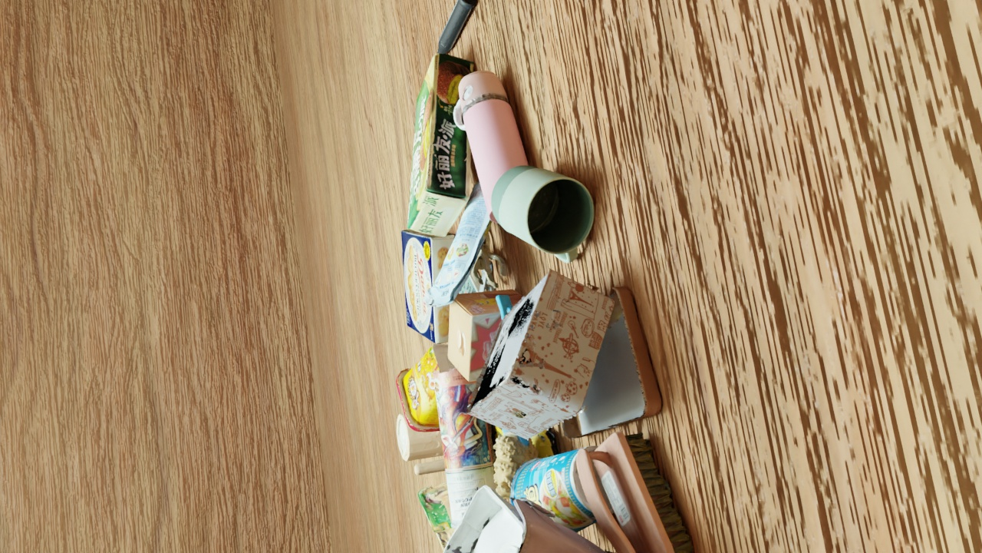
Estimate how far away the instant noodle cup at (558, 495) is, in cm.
76.2
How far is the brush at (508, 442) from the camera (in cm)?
84.6
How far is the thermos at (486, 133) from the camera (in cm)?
90.2
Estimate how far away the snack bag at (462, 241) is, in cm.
93.5
